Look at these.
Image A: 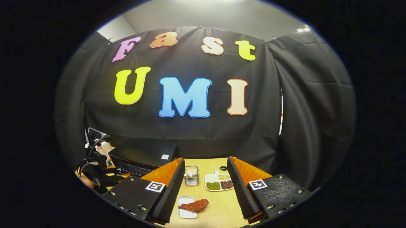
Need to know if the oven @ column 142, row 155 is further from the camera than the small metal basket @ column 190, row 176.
no

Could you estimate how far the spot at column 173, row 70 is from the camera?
approx. 59.5 centimetres

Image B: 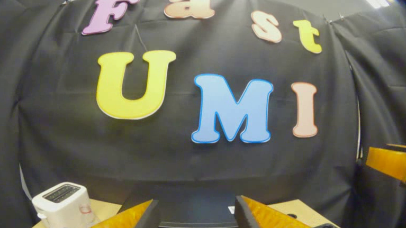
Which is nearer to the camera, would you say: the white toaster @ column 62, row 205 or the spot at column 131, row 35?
the white toaster @ column 62, row 205

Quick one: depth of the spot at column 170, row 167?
approx. 64.4 centimetres

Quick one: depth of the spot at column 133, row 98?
approx. 64.4 centimetres

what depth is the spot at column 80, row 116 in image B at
approx. 58.9 centimetres

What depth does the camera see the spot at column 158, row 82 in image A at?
approx. 59.1 centimetres

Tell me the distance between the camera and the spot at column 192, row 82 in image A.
approx. 62.7 centimetres

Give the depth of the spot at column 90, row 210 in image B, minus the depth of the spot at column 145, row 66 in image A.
-11.5 centimetres

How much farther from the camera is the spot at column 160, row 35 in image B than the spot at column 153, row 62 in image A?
10.9 centimetres

